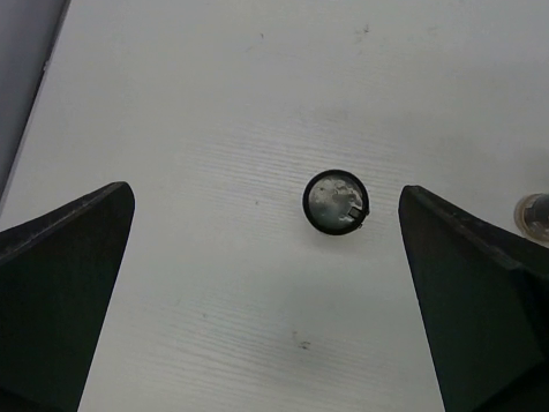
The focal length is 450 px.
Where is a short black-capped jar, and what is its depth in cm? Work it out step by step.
Position in the image: (333, 203)
Opposite edges: (302, 202), (368, 202)
Size in the image = 368 - 302 = 66 px
Physical size ≈ 4.0 cm
Distance from the camera = focal length · physical size / size in the image = 450 · 4.0 / 66 = 27.3 cm
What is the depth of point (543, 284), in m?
0.069
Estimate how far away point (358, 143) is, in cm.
38.8
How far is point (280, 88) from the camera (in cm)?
40.3
